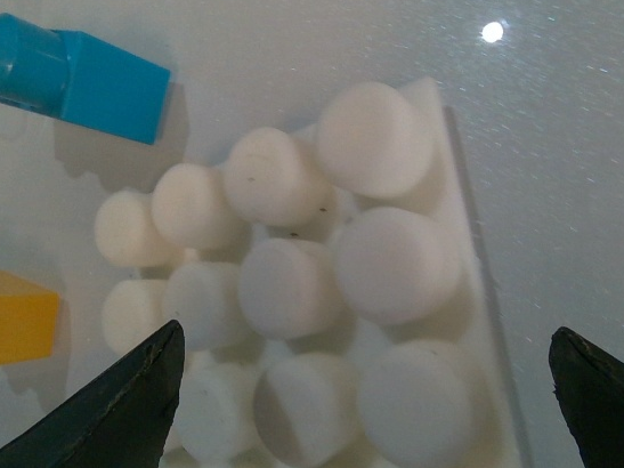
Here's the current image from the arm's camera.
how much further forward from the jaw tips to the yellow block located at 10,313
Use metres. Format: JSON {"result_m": 0.087}
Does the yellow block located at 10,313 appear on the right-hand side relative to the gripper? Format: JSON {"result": false}
